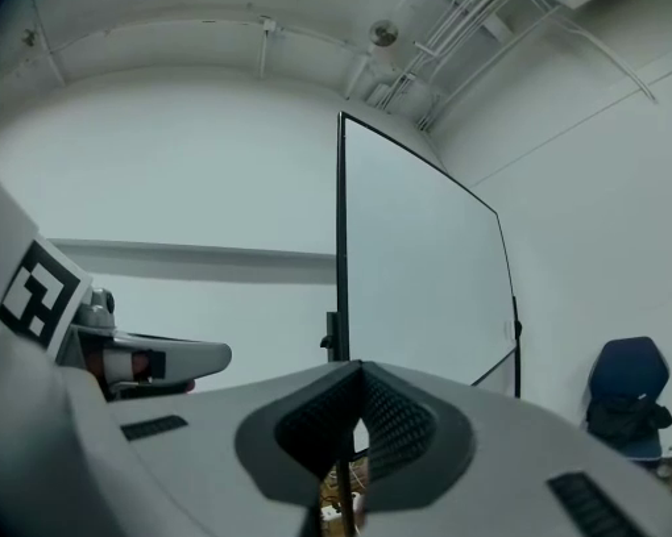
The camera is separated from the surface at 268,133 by 113.4 centimeters.
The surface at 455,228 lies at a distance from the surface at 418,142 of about 158.8 centimeters.
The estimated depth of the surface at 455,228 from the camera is 69.3 centimeters.
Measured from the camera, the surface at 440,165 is 170.1 centimeters away.
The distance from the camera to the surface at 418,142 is 172.7 centimeters.
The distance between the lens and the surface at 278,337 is 103.0 centimeters.
